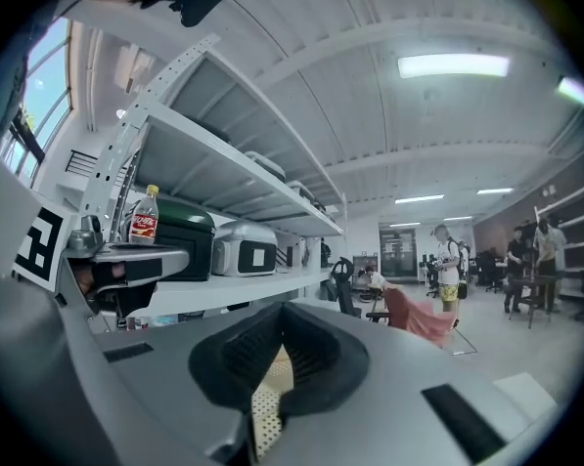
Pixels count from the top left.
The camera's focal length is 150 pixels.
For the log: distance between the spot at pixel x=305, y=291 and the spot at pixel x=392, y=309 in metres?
1.09

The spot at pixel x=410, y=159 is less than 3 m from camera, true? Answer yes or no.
yes

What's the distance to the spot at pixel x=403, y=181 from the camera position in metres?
2.84

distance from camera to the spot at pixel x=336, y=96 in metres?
1.28

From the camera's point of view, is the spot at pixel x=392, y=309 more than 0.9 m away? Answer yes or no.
yes

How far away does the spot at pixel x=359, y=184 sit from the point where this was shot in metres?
3.23

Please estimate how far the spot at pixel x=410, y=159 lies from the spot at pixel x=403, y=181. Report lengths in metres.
1.12

